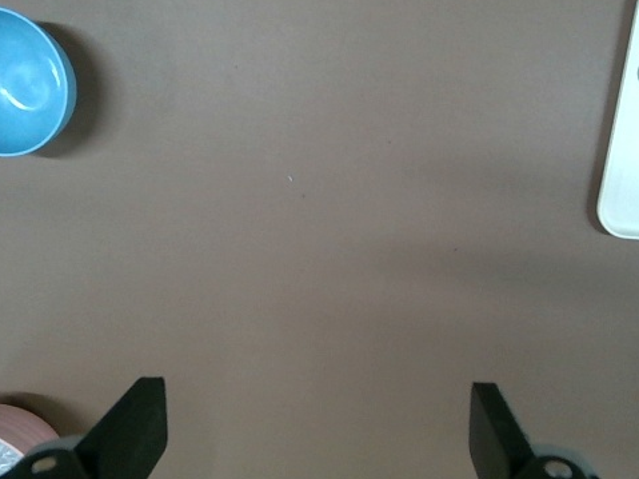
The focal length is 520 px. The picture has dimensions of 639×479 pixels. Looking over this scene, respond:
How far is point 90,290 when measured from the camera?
593 mm

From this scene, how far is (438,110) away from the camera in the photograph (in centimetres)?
51.8

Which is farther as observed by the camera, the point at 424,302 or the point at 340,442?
the point at 340,442

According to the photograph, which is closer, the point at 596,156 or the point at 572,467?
the point at 572,467

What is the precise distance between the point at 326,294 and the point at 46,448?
46.8 centimetres

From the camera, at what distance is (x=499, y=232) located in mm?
547

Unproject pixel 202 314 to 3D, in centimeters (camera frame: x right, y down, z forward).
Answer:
(-13.1, 8.3, 59.2)

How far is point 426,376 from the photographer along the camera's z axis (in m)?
0.59

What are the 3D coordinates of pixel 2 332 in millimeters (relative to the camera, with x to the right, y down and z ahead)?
(-361, 106, 614)

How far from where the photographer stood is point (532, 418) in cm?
60.0

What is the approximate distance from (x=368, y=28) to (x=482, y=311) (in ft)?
1.07

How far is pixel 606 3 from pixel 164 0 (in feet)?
1.43

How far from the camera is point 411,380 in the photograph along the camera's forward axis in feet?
1.96

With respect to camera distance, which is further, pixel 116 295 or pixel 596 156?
pixel 116 295

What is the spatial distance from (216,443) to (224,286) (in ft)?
0.65

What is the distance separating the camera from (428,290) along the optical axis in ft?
1.86

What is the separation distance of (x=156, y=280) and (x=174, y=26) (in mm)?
270

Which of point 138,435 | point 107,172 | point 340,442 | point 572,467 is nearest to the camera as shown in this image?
point 572,467

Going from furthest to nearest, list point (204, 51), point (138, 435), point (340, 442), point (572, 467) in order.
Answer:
point (340, 442) → point (204, 51) → point (138, 435) → point (572, 467)

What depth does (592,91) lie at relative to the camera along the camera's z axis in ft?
1.65

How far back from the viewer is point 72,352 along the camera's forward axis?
0.61m

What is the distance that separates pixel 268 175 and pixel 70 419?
14.99 inches

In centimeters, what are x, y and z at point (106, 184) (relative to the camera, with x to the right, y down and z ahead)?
(-22.6, -5.9, 56.1)
